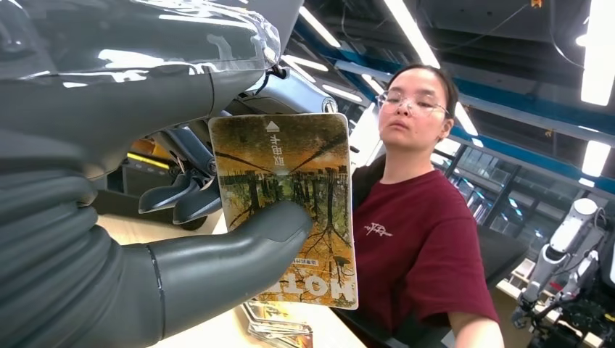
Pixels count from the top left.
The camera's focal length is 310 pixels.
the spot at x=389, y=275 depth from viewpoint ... 27 in
